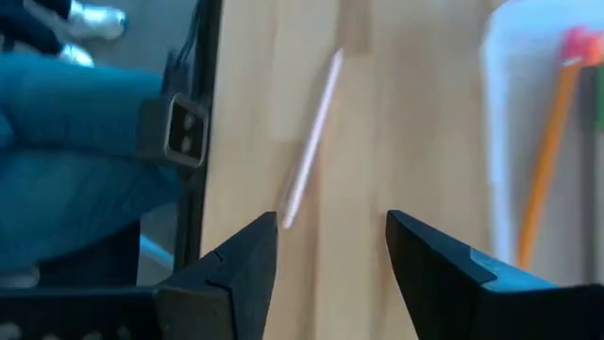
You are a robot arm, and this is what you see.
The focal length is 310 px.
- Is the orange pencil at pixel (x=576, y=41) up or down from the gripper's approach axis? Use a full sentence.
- For pointing at the orange pencil at pixel (x=576, y=41), the required vertical shift in the gripper frame is up.
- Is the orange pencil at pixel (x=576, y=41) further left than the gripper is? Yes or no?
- No.
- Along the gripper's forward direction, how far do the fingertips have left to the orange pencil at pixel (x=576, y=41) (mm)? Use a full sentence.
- The forward offset of the orange pencil at pixel (x=576, y=41) from the gripper's fingertips along the gripper's pointing direction is 141 millimetres.
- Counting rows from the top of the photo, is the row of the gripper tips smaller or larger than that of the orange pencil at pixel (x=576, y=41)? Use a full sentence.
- The row number is larger for the gripper tips.
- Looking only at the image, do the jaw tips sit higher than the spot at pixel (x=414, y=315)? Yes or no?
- Yes.
